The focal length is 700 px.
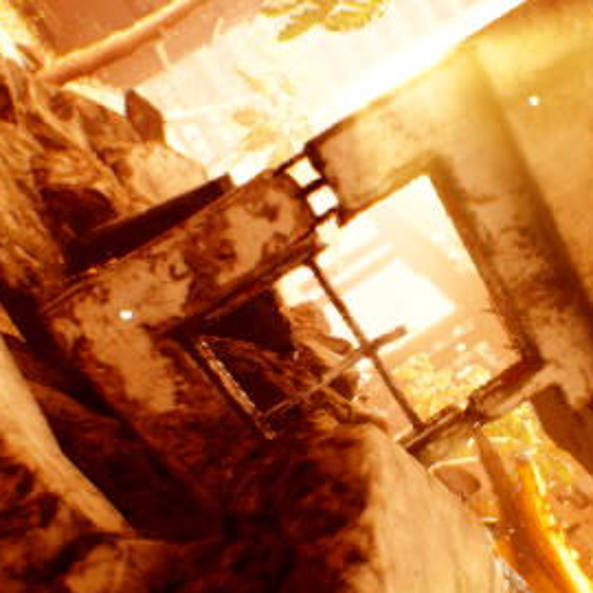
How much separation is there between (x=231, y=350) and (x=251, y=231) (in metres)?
1.37

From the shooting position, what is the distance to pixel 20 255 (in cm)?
650

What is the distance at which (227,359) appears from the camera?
468 centimetres

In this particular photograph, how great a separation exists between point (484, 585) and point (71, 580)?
1.76 meters

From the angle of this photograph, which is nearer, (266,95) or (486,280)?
(486,280)

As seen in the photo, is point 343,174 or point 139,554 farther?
point 343,174

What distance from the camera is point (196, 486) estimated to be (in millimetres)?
3834

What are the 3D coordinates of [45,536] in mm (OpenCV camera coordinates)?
(-835, 836, 2538)

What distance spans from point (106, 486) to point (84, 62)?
46.5 ft

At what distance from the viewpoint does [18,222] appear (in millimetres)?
6906

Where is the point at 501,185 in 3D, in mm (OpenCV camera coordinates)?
(1097, -579, 3651)

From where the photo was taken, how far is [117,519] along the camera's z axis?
9.36ft

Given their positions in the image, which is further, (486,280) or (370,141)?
(486,280)

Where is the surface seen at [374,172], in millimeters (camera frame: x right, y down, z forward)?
(410, -603, 3557)

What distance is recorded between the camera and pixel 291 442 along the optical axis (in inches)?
111

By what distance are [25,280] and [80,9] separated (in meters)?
30.6

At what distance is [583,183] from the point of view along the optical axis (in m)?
3.60

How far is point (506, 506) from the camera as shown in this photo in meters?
20.8

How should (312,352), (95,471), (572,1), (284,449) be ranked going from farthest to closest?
(312,352) > (95,471) > (572,1) > (284,449)

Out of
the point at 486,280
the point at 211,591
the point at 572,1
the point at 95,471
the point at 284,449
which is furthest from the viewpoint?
the point at 95,471

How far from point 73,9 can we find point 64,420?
32.7 meters

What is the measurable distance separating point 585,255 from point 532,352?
0.64 metres

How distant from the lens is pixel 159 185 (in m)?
9.37
